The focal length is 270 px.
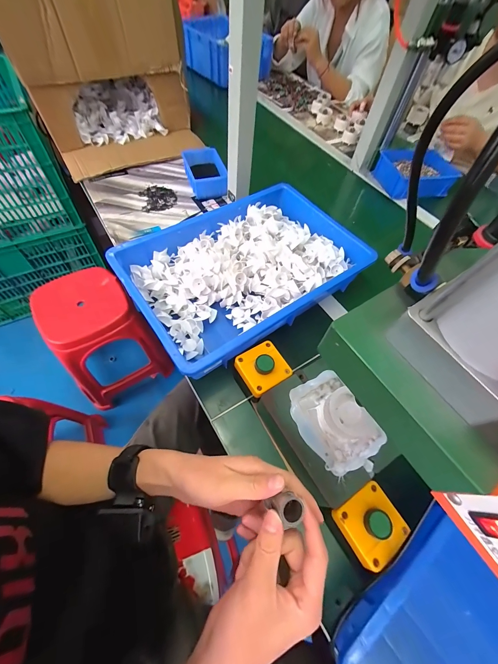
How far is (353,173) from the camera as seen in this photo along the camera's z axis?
84.5 cm

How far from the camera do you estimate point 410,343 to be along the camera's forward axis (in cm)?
16.6

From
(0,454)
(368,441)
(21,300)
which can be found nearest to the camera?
(0,454)

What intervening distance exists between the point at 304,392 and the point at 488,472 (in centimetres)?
24.3

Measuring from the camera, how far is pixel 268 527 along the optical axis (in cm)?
23.1

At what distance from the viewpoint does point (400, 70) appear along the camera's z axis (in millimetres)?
631

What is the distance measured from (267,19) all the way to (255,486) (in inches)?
85.71

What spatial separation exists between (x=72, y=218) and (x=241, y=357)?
1071 mm

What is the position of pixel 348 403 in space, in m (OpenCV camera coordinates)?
(0.125, 0.089, 0.338)

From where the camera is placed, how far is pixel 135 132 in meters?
0.80

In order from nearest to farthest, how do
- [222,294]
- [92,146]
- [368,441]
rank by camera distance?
1. [368,441]
2. [222,294]
3. [92,146]

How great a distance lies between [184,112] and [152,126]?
104 millimetres

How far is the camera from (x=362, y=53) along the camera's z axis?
1069 millimetres

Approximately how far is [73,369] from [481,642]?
3.456 feet

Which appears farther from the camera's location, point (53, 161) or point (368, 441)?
point (53, 161)

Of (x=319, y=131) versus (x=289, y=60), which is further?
(x=289, y=60)

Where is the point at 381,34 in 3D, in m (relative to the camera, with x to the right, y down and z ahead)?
(0.499, -1.123, 1.015)

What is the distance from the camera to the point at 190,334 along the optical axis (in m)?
0.47

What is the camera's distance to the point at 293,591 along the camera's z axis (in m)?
0.22

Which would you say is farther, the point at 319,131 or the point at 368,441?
the point at 319,131

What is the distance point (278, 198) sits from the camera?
636mm

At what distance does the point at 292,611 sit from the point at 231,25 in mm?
742

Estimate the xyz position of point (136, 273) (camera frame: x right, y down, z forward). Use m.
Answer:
(-0.207, -0.107, 0.493)
